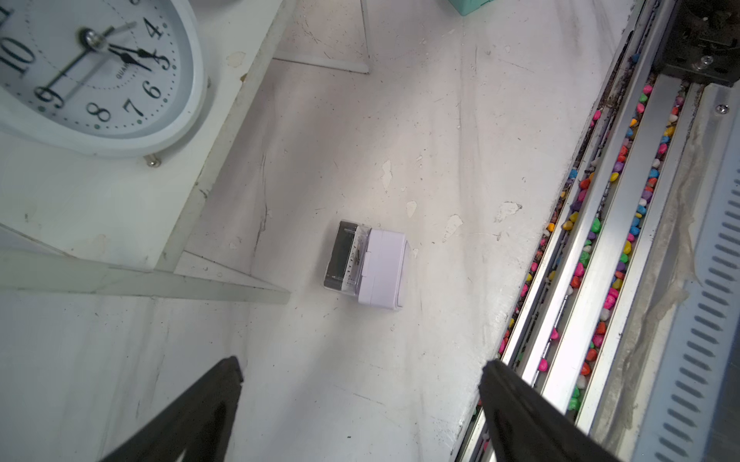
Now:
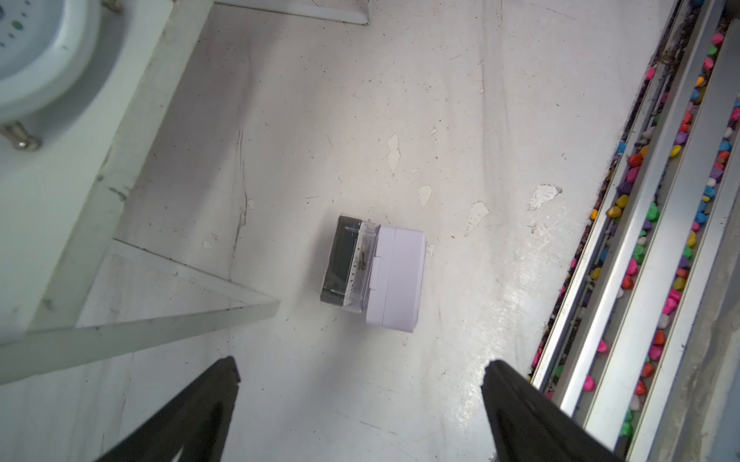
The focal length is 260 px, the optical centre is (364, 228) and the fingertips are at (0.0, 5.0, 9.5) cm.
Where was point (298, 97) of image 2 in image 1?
[312, 129]
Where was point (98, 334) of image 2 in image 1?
[184, 280]
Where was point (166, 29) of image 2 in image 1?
[237, 97]
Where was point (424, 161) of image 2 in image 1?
[412, 181]
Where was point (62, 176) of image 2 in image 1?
[173, 182]
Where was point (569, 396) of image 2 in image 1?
[526, 376]
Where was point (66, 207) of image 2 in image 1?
[176, 199]
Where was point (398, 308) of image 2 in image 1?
[382, 291]
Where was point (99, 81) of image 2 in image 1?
[197, 128]
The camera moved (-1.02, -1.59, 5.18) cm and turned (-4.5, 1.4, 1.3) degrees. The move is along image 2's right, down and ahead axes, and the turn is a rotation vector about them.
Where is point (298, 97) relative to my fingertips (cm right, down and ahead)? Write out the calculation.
In image 1: (312, 129)
Lens distortion: small
With the camera's turn undone = (312, 129) rotated by (4.5, -1.4, -1.3) degrees = (301, 106)
Disparity in y = 106 - 97 = 9 px, too small to triangulate
Depth by eye ≈ 26.7 cm
Right of the camera ≈ -6.7 cm
Down from the camera ≈ -12.6 cm
Offset = (right, down, depth) - fingertips = (-6.7, -12.6, 26.7) - (0.0, 5.0, 9.5) = (-6.7, -17.6, 17.2) cm
Between the fingers? no
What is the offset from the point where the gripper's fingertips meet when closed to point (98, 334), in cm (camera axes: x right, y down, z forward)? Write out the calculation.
In image 1: (184, 280)
Lens distortion: small
With the camera's turn undone = (184, 280) rotated by (4.5, -1.4, -1.3) degrees = (178, 264)
Disparity in x = 178 - 98 = 80 px
Pixels from centre = 178 - 364 = -186 px
Depth = (focal length × move right - pixels from centre × move ahead) / disparity = (260 × (-1.02) - (-186) × 5.18) / 80 = (-265.2 - (-963.48)) / 80 = 698.28 / 80 = 8.7 cm
Right of the camera ≈ -8.9 cm
Down from the camera ≈ 3.3 cm
Offset = (right, down, depth) - fingertips = (-8.9, 3.3, 8.7) - (0.0, 5.0, 9.5) = (-8.9, -1.7, -0.8) cm
Between the fingers? no
